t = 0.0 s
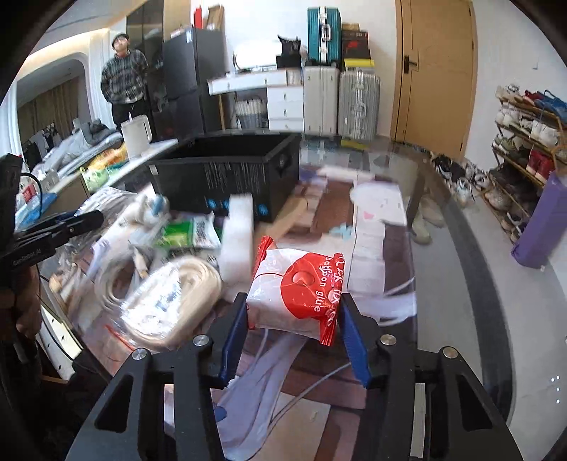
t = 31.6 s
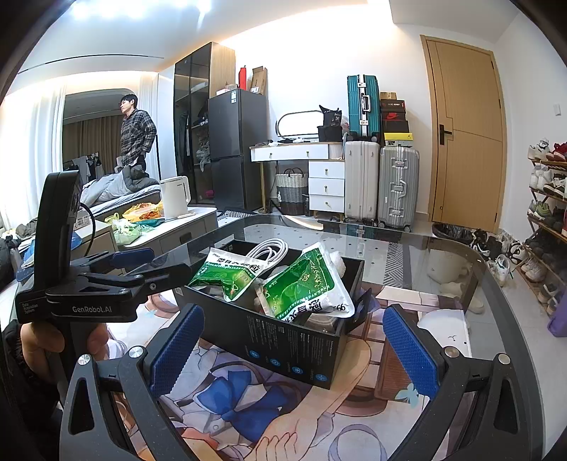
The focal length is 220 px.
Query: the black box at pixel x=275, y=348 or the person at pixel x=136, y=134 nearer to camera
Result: black box
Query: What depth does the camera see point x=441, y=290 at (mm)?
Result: 302
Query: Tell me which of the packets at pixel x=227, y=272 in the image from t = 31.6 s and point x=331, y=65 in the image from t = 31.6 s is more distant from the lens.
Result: point x=331, y=65 in the image from t = 31.6 s
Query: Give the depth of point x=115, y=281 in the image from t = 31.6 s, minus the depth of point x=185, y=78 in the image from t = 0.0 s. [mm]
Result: -1480
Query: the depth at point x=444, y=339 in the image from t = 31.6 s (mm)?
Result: 195
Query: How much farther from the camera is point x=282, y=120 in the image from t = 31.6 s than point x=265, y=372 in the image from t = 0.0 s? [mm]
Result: 2104
